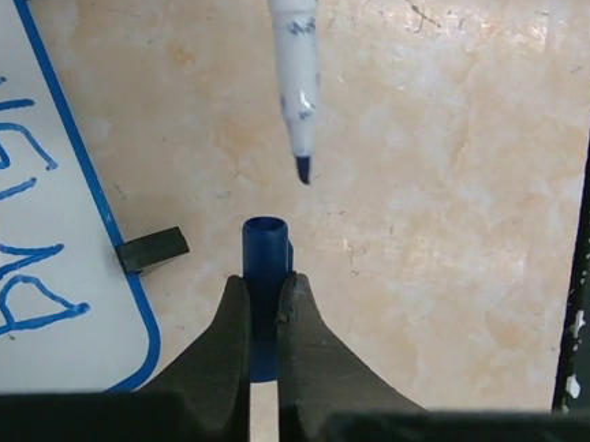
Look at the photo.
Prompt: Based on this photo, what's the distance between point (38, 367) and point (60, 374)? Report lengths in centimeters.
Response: 0.9 centimeters

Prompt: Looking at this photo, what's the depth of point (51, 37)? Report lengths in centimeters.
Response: 28.4 centimeters

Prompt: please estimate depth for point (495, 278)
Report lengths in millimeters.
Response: 301 millimeters

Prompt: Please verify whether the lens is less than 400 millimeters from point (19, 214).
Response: yes

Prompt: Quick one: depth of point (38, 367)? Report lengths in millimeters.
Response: 223 millimeters

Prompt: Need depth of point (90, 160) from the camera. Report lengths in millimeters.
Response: 287 millimeters

